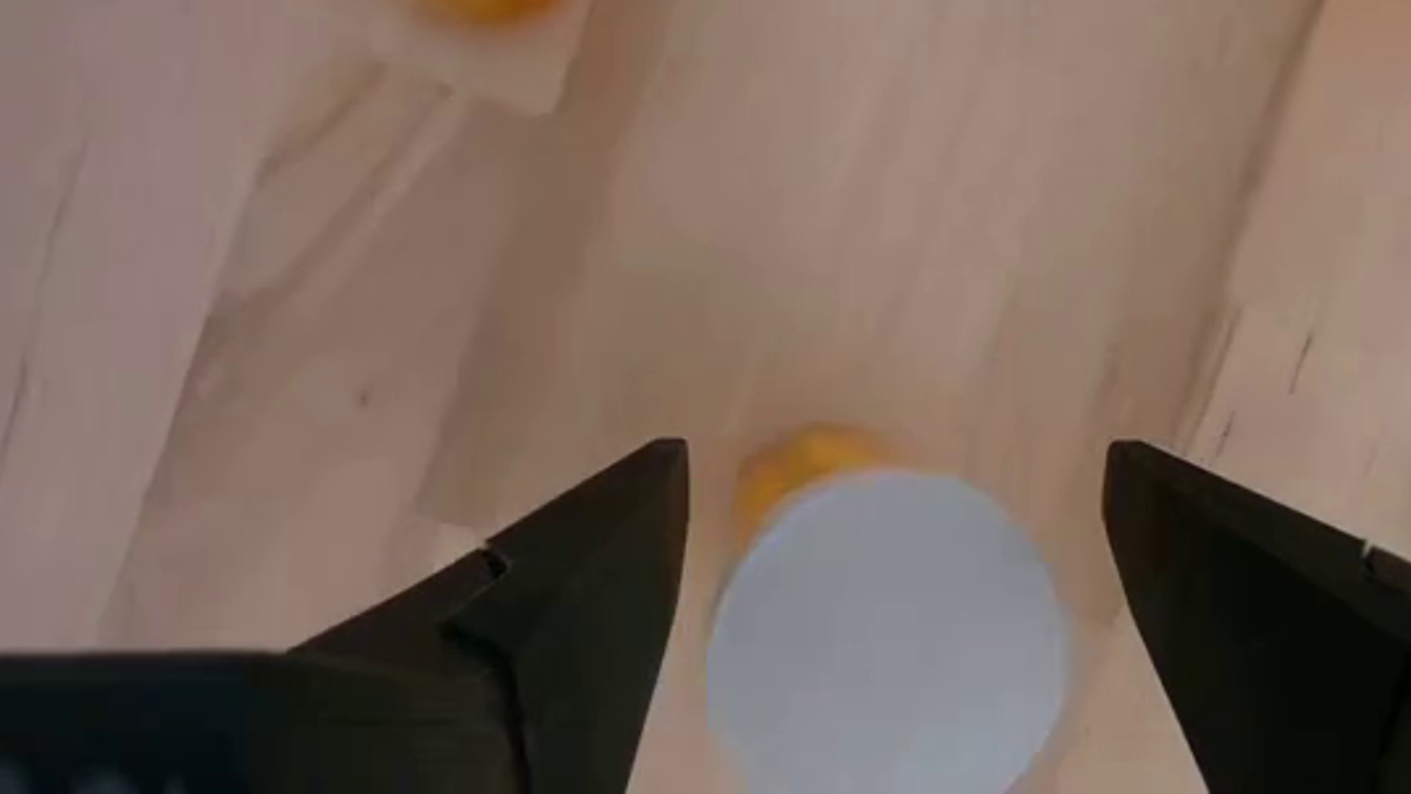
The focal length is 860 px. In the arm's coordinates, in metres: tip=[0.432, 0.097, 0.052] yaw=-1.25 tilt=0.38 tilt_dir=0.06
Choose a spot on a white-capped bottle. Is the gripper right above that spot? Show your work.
White-capped bottle: at (886, 606)
Going straight down, the gripper lands at: (913, 471)
Error right in the picture ≈ -0.005 m
Error up in the picture ≈ -0.013 m
Picture right, in the arm's axes = (cos(yaw), sin(yaw)) = (cos(-1.25), sin(-1.25)) = (0.315, -0.949)
Picture up, in the arm's axes = (-sin(yaw), cos(yaw)) = (0.949, 0.315)
Move = error right * picture right + error up * picture up = -0.005 * (0.315, -0.949) + (-0.013) * (0.949, 0.315) = (-0.014, 0.001) m
Target = tip + move = (0.432, 0.097) + (-0.014, 0.001) = (0.418, 0.098) m
Distance to move = sqrt((-0.014)^2 + 0.001^2) = 0.014 m
Lined up (within 0.02 m)? 0.014 < 0.02, so yes
